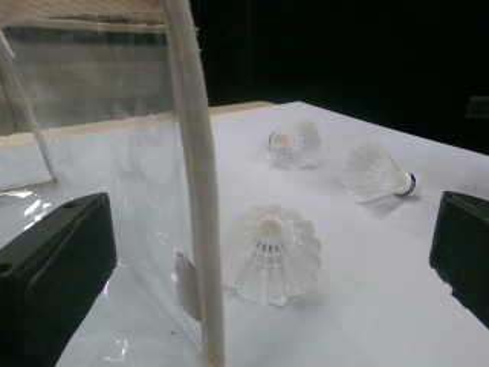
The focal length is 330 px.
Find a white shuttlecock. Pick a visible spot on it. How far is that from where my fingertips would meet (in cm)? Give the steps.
Where the fingertips would meet: pixel (267, 205), depth ~ 11.4 cm
White shuttlecock: pixel (375, 179), depth ~ 36.2 cm
Ahead = object depth - fingertip depth = 36.2 - 11.4 = 24.8 cm
Right of the fingertips ~ 13.9 cm
Down from the fingertips ~ -1.2 cm
Straight-line distance = sqrt(ahead**2 + right**2 + down**2) = sqrt(24.8**2 + 13.9**2 + (-1.2)**2) = 28.5 cm
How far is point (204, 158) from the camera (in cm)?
11.5
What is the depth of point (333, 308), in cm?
21.1
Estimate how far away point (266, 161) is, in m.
0.419
